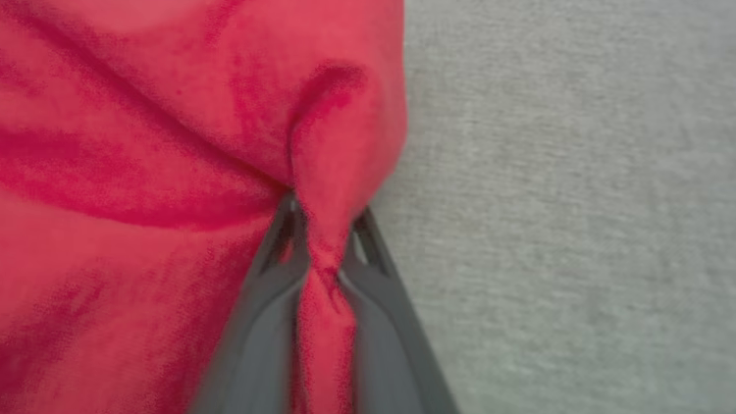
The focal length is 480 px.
[request] the camera and the point at (644, 270) less than 16 cm apart? Answer yes or no.
[reply] Yes.
[request] Is the point at (172, 196) less than 20 cm out from the lens? Answer yes or no.
[reply] Yes.
[request] Tell me the distance from the viewpoint to the point at (414, 221). Measure in cm.
[reply] 11.6
[request] Checking: how far is the point at (552, 63) from the point at (644, 270) in cm?
[reply] 7.1
[request] I need the depth offset of the point at (552, 63) relative to the point at (37, 146), please. Measure in cm.
[reply] 3.2
[request] How distant is the point at (172, 196) from the point at (414, 221) in cm?
[reply] 6.0
